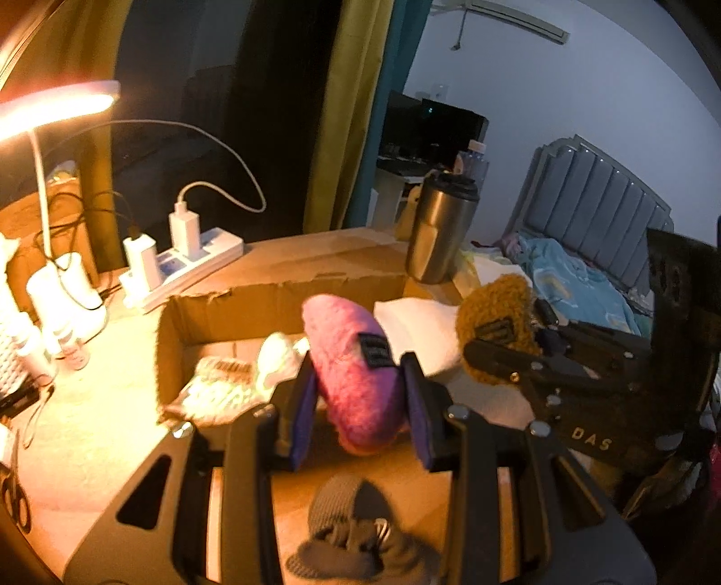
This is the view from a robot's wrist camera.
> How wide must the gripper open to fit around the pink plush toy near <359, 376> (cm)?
Around 3.0 cm across.
